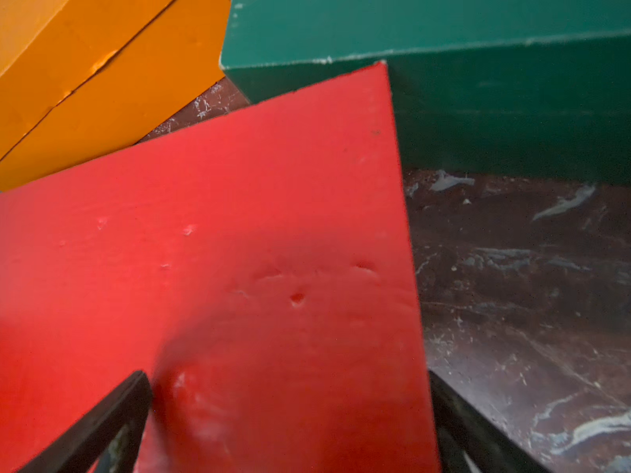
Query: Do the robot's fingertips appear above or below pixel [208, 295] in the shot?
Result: below
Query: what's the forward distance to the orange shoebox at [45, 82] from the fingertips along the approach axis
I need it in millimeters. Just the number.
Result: 176
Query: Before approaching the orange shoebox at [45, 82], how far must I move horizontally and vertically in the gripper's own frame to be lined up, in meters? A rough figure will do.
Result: left 0.19, up 0.09
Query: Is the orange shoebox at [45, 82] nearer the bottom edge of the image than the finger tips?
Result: no
